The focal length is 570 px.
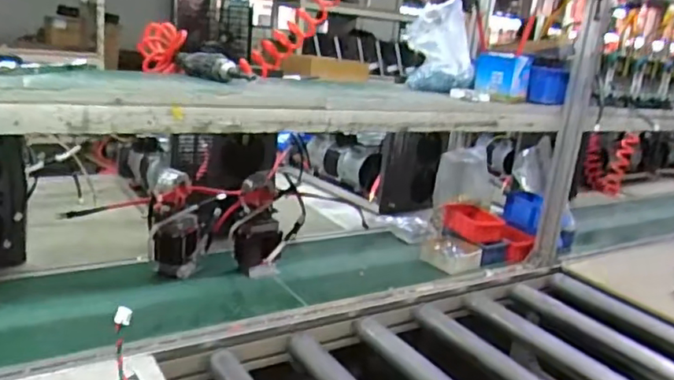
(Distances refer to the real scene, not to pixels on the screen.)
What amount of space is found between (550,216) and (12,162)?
1.226m

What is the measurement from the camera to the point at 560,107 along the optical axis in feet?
4.482

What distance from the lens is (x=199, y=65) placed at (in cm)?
108.3

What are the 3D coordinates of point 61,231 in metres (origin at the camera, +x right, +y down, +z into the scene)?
(-0.633, 0.095, 1.304)

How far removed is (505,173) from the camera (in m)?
2.276

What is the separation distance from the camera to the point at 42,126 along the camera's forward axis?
756 mm

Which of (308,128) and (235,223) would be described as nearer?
(308,128)

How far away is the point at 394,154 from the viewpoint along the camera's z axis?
1.694 meters

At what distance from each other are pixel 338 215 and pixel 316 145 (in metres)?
0.378

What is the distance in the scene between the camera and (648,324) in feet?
4.439

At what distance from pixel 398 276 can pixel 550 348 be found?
0.377 meters

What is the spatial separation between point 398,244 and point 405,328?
29.4 cm

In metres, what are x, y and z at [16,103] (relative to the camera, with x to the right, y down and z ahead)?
(-0.419, -0.112, 0.737)

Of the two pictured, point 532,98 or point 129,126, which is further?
point 532,98

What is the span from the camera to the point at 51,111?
76.3 cm

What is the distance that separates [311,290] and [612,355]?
68.1cm

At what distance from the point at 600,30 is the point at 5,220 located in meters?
1.277

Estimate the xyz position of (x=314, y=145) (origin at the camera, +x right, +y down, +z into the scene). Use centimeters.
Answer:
(-7.7, -15.3, 195.5)

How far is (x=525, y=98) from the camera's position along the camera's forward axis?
4.488ft

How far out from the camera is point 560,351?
117.3 centimetres

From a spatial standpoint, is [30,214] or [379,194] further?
[379,194]

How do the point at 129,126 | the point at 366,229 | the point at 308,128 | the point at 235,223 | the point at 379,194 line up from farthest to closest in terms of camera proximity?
1. the point at 379,194
2. the point at 366,229
3. the point at 235,223
4. the point at 308,128
5. the point at 129,126

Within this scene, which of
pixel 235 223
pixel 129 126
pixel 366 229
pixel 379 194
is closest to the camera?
pixel 129 126
